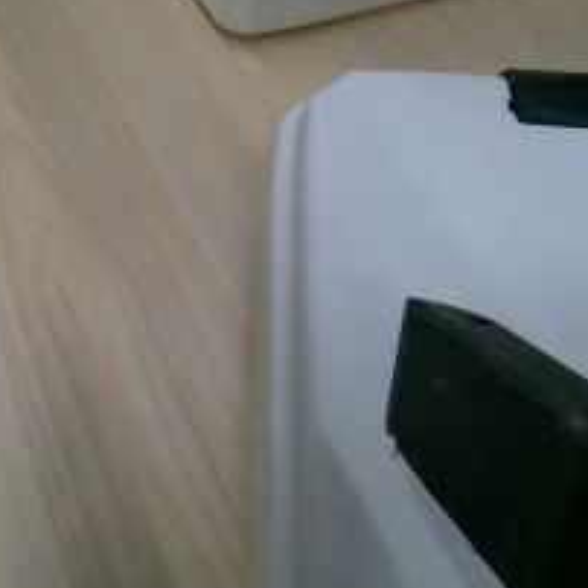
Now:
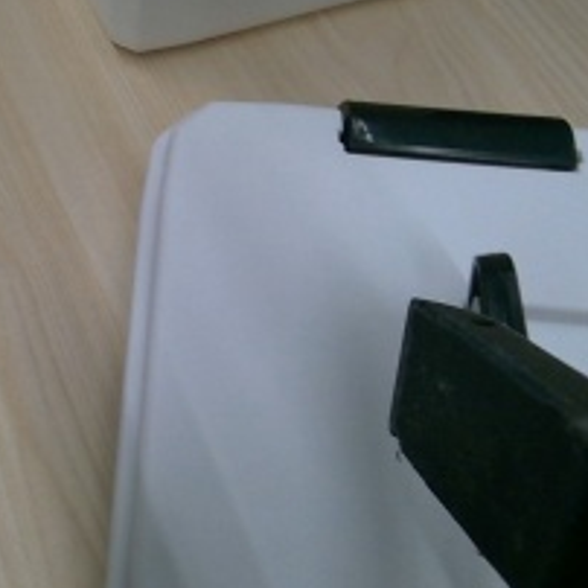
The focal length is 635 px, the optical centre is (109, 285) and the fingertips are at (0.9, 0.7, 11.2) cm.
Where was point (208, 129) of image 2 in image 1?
[350, 98]
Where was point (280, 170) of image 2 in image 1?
[442, 142]
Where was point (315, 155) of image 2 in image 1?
[482, 126]
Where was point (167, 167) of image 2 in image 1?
[303, 141]
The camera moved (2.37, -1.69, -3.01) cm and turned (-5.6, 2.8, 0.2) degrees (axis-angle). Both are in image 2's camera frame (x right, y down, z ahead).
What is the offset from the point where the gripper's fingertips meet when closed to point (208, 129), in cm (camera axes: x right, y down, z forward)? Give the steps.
Match in image 1: (350, 98)
Lens distortion: small
With the camera's turn undone = (350, 98) rotated by (5.6, -2.8, -0.2) degrees = (322, 31)
Parallax in x = 322 - 208 = 114 px
Pixels from centre = 322 - 109 = 213 px
Depth = (focal length × move right - pixels from centre × move ahead) / parallax = (635 × 2.37 - 213 × (-3.01)) / 114 = (1504.95 - (-641.13)) / 114 = 2146.08 / 114 = 18.8 cm
Right of the camera = (x - centre x) × depth / focal length = (208 - 109) × 18.8 / 635 = 2.9 cm
Down from the camera = (y - centre y) × depth / focal length = (129 - 285) × 18.8 / 635 = -4.6 cm
Offset = (right, down, depth) - fingertips = (2.9, -4.6, 18.8) - (0.9, 0.7, 11.2) = (2.0, -5.3, 7.6) cm
Between the fingers? no
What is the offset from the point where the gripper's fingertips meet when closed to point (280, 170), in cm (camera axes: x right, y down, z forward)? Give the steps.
Match in image 1: (442, 142)
Lens distortion: small
With the camera's turn undone = (442, 142) rotated by (5.6, -2.8, -0.2) degrees = (411, 78)
Parallax in x = 411 - 280 = 131 px
Pixels from centre = 411 - 109 = 302 px
Depth = (focal length × move right - pixels from centre × move ahead) / parallax = (635 × 2.37 - 302 × (-3.01)) / 131 = (1504.95 - (-909.02)) / 131 = 2413.97 / 131 = 18.4 cm
Right of the camera = (x - centre x) × depth / focal length = (280 - 109) × 18.4 / 635 = 5.0 cm
Down from the camera = (y - centre y) × depth / focal length = (170 - 285) × 18.4 / 635 = -3.3 cm
Offset = (right, down, depth) - fingertips = (5.0, -3.3, 18.4) - (0.9, 0.7, 11.2) = (4.1, -4.0, 7.2) cm
Between the fingers? no
